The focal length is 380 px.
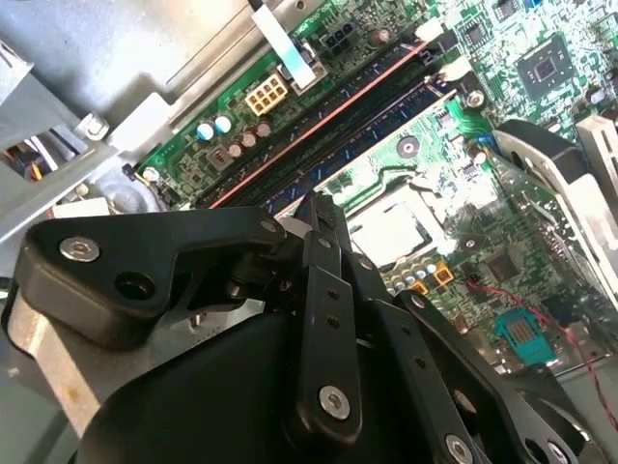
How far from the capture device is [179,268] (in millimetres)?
88

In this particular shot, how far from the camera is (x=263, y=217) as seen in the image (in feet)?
0.375

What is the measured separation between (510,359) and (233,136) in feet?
0.712

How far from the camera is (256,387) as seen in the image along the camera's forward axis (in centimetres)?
6.6

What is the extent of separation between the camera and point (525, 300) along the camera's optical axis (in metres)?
0.255

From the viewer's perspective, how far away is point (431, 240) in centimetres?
22.5

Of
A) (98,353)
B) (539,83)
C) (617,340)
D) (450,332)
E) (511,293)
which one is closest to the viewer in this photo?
(98,353)

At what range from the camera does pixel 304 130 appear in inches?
6.69

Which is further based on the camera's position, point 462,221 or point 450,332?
point 462,221

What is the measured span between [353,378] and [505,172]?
15.3 centimetres

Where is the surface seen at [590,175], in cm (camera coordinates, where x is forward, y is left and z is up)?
(13.8, -10.3, 2.0)

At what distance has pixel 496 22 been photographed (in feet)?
0.564

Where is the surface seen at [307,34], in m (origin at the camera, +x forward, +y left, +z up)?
(0.173, 0.000, 0.090)

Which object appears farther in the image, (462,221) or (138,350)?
(462,221)

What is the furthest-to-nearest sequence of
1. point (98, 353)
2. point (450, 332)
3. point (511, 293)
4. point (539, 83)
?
1. point (511, 293)
2. point (539, 83)
3. point (450, 332)
4. point (98, 353)

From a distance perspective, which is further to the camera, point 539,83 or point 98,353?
point 539,83

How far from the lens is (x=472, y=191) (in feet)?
0.704

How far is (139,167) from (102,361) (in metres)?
0.163

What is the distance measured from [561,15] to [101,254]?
20.9 centimetres

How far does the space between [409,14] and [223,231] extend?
0.138 m

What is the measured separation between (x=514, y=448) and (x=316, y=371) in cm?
4.5

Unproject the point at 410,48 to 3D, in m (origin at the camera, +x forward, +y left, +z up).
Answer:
(0.153, -0.042, 0.074)

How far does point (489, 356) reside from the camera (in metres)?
0.253
